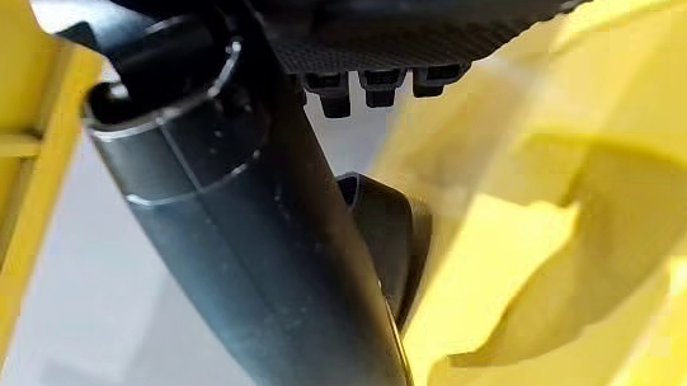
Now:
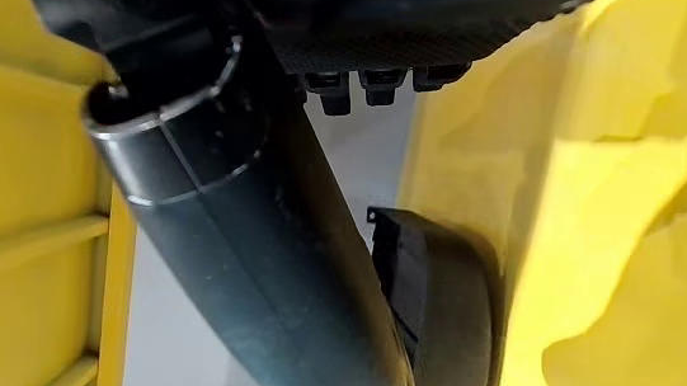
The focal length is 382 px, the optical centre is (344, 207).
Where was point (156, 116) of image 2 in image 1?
on the gripper
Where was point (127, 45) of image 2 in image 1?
on the gripper
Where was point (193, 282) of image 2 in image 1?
on the gripper
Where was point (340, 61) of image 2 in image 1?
on the gripper
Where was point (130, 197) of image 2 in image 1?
on the gripper
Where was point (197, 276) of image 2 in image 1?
on the gripper
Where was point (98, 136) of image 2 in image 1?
on the gripper
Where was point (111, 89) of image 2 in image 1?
on the gripper
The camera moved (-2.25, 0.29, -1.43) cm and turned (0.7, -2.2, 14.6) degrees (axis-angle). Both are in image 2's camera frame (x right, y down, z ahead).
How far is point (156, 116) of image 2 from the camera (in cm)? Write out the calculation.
Same point in image 1: it moves with the camera, so can't triangulate
Depth by eye ≈ 4.9 cm
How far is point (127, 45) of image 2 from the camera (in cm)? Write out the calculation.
Same point in image 1: it moves with the camera, so can't triangulate
Depth by eye ≈ 5.2 cm
